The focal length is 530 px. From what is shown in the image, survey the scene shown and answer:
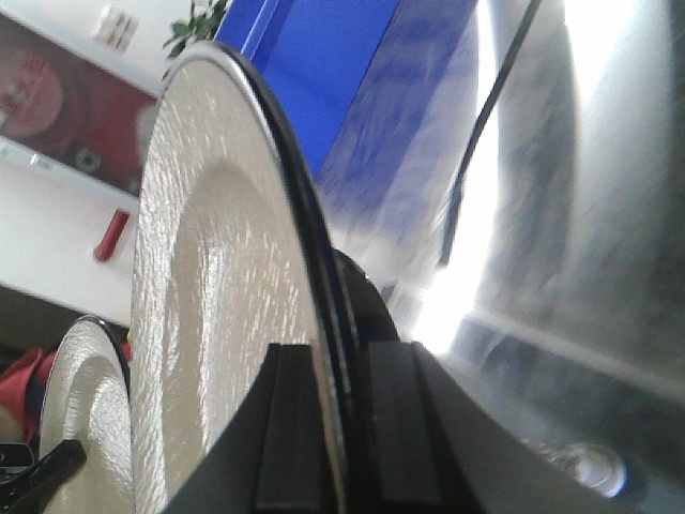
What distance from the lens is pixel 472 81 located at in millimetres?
486

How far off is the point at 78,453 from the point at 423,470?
1.352ft

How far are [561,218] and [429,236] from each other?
0.126 m

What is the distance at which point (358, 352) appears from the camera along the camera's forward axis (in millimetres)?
92

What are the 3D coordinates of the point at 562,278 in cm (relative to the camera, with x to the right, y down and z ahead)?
(13.4, 2.3, 32.1)

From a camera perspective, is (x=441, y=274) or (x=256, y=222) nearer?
(x=256, y=222)

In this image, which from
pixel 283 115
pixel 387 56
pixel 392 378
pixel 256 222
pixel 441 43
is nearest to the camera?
pixel 392 378

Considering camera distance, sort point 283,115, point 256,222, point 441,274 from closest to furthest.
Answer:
point 283,115 < point 256,222 < point 441,274

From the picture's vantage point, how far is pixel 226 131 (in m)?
0.153

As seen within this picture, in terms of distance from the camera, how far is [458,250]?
15.99 inches

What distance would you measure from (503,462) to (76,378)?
1.340ft

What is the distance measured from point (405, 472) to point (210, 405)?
0.510 feet

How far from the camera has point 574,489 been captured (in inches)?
2.50

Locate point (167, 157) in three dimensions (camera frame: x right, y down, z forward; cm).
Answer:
(-6.8, -3.3, 20.8)

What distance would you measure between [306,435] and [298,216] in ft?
0.129

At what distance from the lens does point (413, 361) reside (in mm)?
95

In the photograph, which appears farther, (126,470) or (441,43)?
(441,43)

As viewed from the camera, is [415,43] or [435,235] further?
[415,43]

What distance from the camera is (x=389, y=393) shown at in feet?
0.282

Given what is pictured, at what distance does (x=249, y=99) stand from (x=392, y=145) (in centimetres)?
46.8

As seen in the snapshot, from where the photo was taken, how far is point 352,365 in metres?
0.090

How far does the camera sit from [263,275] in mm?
171

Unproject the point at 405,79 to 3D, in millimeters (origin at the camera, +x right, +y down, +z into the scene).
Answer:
(73, -183, 600)
